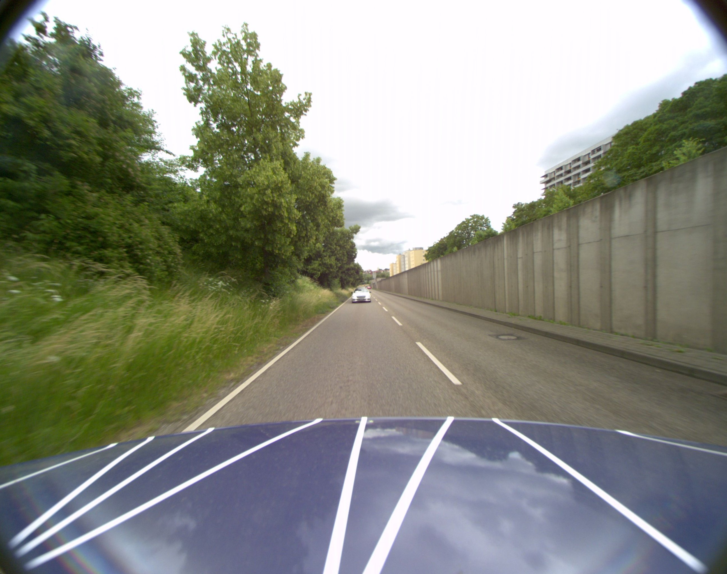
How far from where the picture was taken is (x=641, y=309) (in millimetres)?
5364

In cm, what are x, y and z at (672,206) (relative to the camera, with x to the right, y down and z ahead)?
(566, -153, 470)

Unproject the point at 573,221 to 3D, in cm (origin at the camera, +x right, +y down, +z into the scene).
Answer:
(565, -186, 690)

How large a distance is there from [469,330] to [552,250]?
11.5 ft

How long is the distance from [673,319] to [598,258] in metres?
2.00

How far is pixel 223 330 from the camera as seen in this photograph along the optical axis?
6.12 meters

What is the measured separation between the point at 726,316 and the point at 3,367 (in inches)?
387

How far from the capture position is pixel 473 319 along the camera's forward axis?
36.9 feet

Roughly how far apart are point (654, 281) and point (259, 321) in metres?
9.96

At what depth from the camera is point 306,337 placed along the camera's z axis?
8865 mm

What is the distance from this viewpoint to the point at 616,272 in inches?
230

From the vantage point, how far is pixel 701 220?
14.2 ft

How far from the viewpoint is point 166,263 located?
23.6 feet

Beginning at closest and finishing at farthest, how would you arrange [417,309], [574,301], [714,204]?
1. [714,204]
2. [574,301]
3. [417,309]

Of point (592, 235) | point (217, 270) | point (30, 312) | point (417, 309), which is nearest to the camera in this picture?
point (30, 312)

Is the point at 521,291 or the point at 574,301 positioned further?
the point at 521,291

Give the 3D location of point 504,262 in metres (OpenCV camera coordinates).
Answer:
(5.73, -1.14, 10.47)

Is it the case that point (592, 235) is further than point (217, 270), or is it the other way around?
point (217, 270)

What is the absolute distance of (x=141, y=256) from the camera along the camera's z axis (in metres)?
6.39

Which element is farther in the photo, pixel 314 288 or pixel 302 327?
pixel 314 288

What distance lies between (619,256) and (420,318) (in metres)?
7.60

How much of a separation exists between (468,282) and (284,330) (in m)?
10.1

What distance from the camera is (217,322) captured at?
546cm
